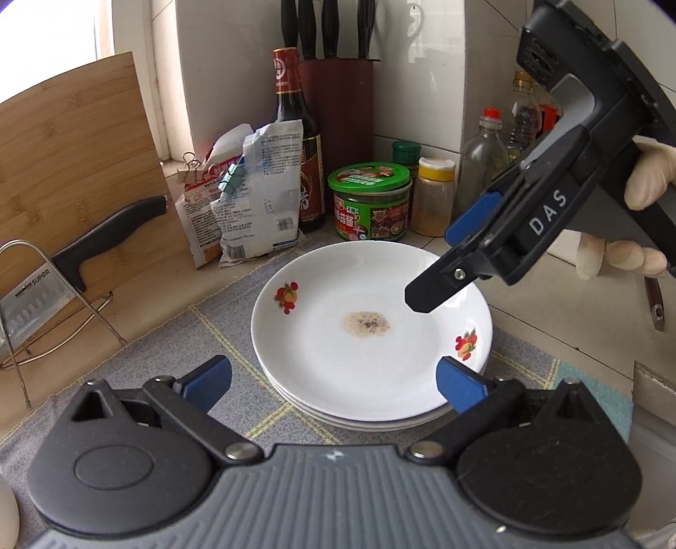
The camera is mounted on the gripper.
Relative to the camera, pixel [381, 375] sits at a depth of 22 cm.
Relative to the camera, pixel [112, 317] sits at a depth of 30 cm.
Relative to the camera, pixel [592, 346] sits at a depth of 23 cm.
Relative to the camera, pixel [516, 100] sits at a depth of 35 cm.
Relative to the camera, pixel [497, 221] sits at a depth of 11 cm.
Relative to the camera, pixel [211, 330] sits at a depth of 28 cm.
